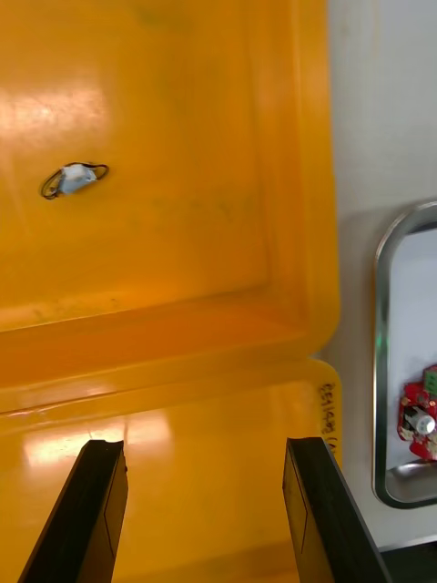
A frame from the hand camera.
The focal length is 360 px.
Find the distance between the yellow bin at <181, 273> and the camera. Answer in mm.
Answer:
242 millimeters
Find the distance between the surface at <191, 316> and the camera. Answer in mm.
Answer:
229 millimeters
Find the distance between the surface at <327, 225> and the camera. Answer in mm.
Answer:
173 millimeters
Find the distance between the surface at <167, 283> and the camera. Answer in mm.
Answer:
243 millimeters
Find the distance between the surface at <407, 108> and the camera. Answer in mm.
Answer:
223 millimeters
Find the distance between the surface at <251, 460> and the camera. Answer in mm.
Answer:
302 millimeters
